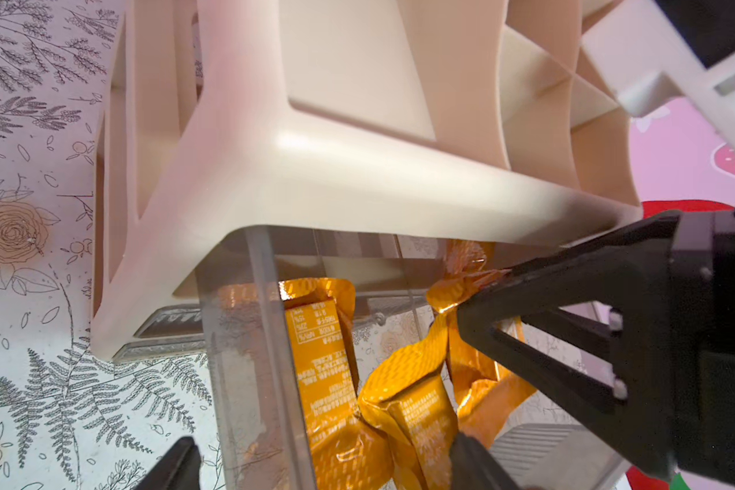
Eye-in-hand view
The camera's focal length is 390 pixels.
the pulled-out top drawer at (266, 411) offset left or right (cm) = left by 2
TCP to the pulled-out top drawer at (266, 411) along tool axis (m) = 0.01
